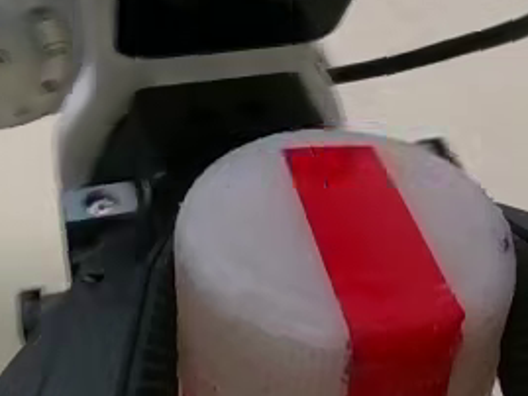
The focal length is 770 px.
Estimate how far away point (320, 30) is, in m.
0.14
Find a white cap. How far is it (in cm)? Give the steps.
Location: (346, 263)
Endpoints: (179, 304), (509, 304)
Apparent size = 509 - 179 = 330 px
Physical size ≈ 3.4 cm
Distance = focal length * physical size / apparent size = 770 * 3.4 / 330 = 7.9 cm
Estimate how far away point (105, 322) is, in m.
0.07
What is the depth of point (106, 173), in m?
0.15
